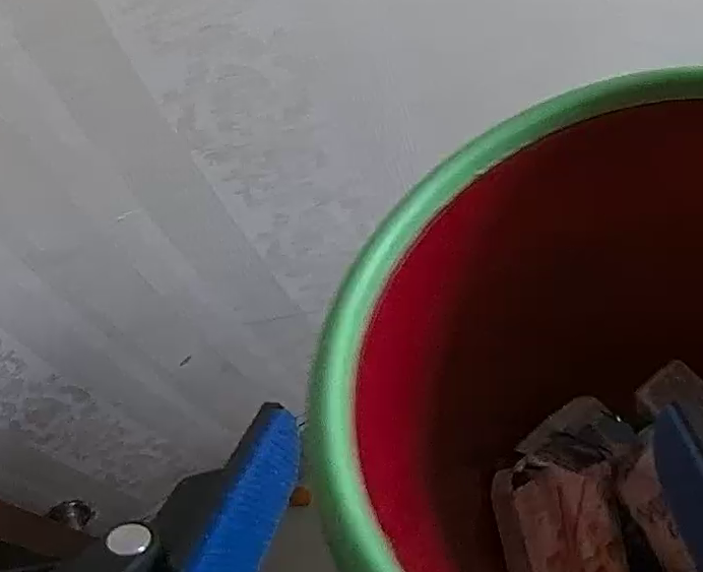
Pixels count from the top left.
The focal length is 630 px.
> I'd like to know which is nearer the camera: pixel (252,472) or pixel (633,54).
Pixel (252,472)
> Looking at this photo, what's the depth of pixel (390,423)? A rough figure will do. Write numbers in words.
Two hundred twenty-four millimetres
> Is pixel (214,230) nearer to the point the photo was taken from than pixel (193,144)?
No
> Give the depth of pixel (78,252) relative to the camera. A rough figure will do. Write numbers in words.
Three hundred sixty-three millimetres
> How far back from the lens is pixel (251,504)? A rough figure will do. Write numbers in words.
Ninety-eight millimetres
